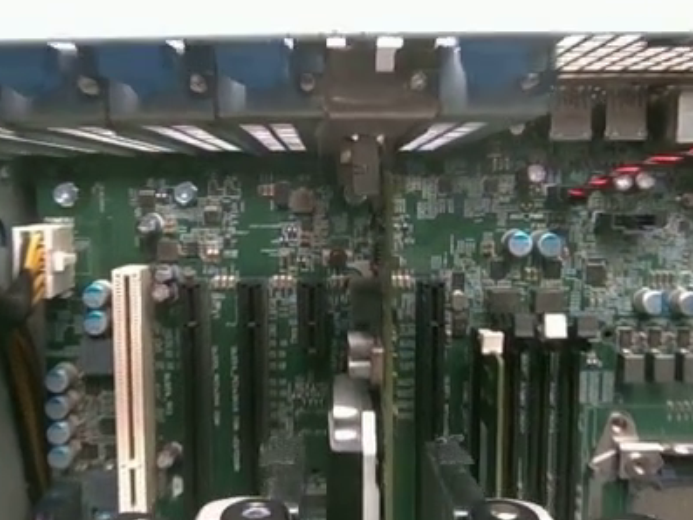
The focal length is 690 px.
which is nearer, the point at [63, 264] or the point at [334, 23]
=> the point at [334, 23]
Can you tell how far the point at [472, 363] is from the camera in centimetres?
=> 24.2 cm
How far off is the point at [548, 438] from whoever took this picture in centimetres?
=> 24.2 cm
What's the distance from my viewpoint to the point at [690, 383] in centimetres?
=> 23.8 cm
From the point at [690, 383], how far is the point at [334, 23] in centimetres?
=> 20.6 cm
